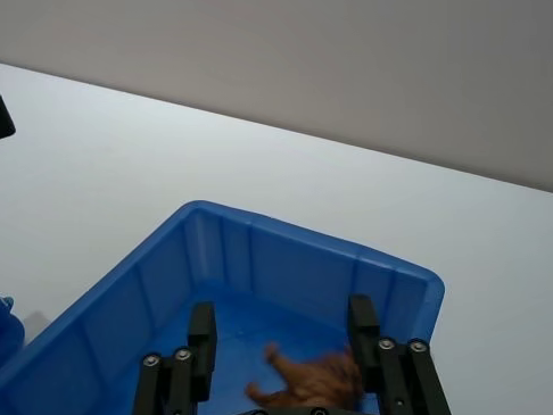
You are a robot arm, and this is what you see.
Operator: Could you estimate how far the point at (230, 301) is from the camera?
Robot: 32.8 centimetres
Operator: Depth reading at the point at (155, 73)?
Robot: 60.0 centimetres
Operator: Depth order question: does the point at (527, 175) come after the point at (461, 345) going away from the camera? True or false?
Robot: true
Operator: Which is the far one, the point at (135, 212) or the point at (191, 266)?
Robot: the point at (135, 212)
Operator: Between the point at (527, 175) and the point at (135, 212), how far is it?
Robot: 39.1 centimetres
